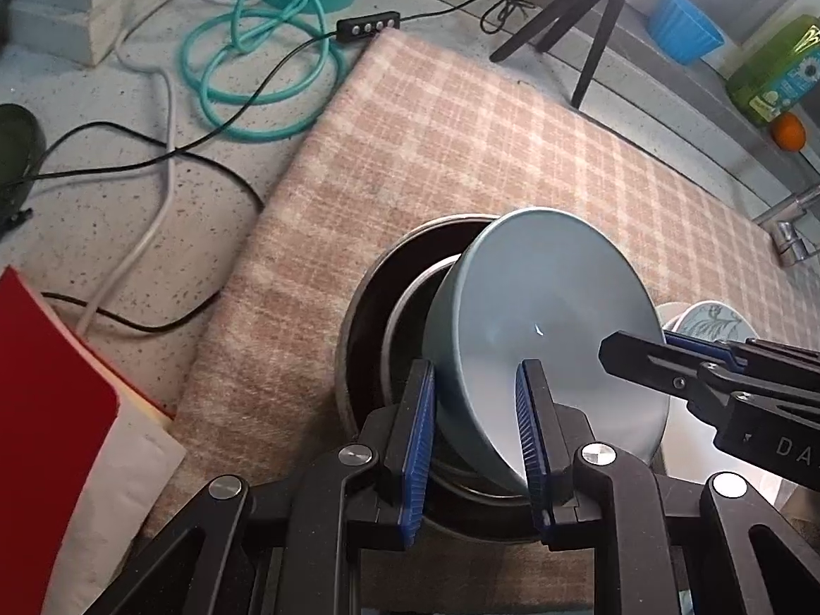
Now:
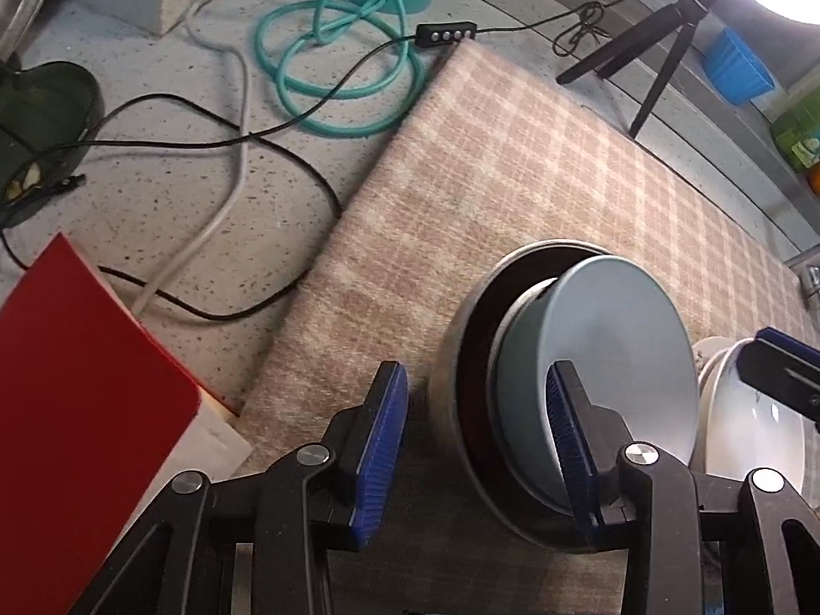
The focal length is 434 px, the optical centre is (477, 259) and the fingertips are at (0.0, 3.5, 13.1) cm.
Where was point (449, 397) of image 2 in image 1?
[343, 386]
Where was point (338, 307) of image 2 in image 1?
[259, 307]
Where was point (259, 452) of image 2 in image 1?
[193, 454]
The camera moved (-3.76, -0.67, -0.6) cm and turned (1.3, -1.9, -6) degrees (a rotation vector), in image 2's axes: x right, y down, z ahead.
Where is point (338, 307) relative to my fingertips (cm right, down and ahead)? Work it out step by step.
In image 1: (259, 307)
Lens distortion: too large to triangulate
Depth by eye ≈ 21.1 cm
Right of the camera ≈ -7.0 cm
Down from the camera ≈ 2.4 cm
From the fingertips = (right, down, depth) − fingertips = (-7.0, 2.4, 21.1) − (0.0, 3.5, 13.1) = (-7.0, -1.1, 8.0) cm
Between the fingers? no
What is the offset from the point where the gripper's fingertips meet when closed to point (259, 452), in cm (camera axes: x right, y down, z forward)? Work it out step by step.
In image 1: (193, 454)
Lens distortion: too large to triangulate
Depth by eye ≈ 16.3 cm
Right of the camera ≈ -9.8 cm
Down from the camera ≈ 8.6 cm
From the fingertips = (right, down, depth) − fingertips = (-9.8, 8.6, 16.3) − (0.0, 3.5, 13.1) = (-9.8, 5.1, 3.2) cm
Between the fingers? no
